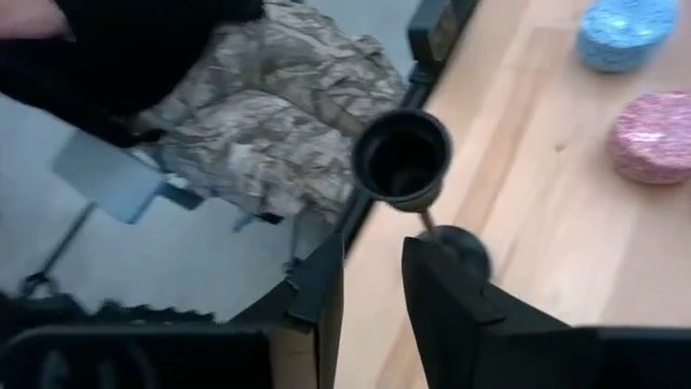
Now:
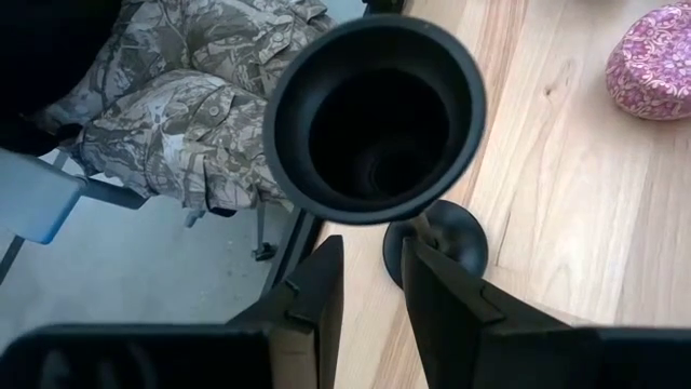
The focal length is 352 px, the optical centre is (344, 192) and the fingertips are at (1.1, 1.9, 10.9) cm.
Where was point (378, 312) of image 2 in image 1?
[390, 317]
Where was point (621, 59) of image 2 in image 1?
[615, 131]
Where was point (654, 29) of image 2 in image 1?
[645, 110]
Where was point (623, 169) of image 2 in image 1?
[615, 219]
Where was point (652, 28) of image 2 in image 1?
[643, 109]
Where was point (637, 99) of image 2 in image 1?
[626, 164]
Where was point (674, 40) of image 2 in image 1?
[660, 120]
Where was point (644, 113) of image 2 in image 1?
[633, 176]
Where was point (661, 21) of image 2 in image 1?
[652, 104]
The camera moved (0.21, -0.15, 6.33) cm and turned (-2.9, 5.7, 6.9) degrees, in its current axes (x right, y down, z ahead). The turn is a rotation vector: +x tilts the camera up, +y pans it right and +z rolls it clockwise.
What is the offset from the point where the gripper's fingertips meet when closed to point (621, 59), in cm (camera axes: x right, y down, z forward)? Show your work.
Match in image 1: (615, 131)
Lens distortion: small
Corrected for the turn = (615, 131) rotated by (2.9, -5.7, -6.9) degrees = (556, 89)
Shift in x = 556 - 621 = -65 px
Pixels from centre = 556 - 344 = 212 px
Depth = (focal length * move right - pixels from centre * move ahead) / shift = (352 * 0.21 - 212 * 6.33) / (-65) = (73.92 - 1341.96) / (-65) = -1268.04 / (-65) = 19.5 cm
Right of the camera ≈ 15.6 cm
Down from the camera ≈ -7.4 cm
Offset = (right, down, depth) - fingertips = (15.6, -7.4, 19.5) - (1.1, 1.9, 10.9) = (14.5, -9.3, 8.6) cm
Between the fingers? no
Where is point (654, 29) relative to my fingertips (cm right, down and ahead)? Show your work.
Match in image 1: (645, 110)
Lens distortion: small
Corrected for the turn = (645, 110) rotated by (2.9, -5.7, -6.9) degrees = (581, 66)
Shift in x = 581 - 654 = -73 px
Pixels from centre = 581 - 344 = 237 px
Depth = (focal length * move right - pixels from centre * move ahead) / shift = (352 * 0.21 - 237 * 6.33) / (-73) = (73.92 - 1500.21) / (-73) = -1426.29 / (-73) = 19.5 cm
Right of the camera ≈ 17.4 cm
Down from the camera ≈ -9.1 cm
Offset = (right, down, depth) - fingertips = (17.4, -9.1, 19.5) - (1.1, 1.9, 10.9) = (16.3, -11.0, 8.6) cm
Between the fingers? no
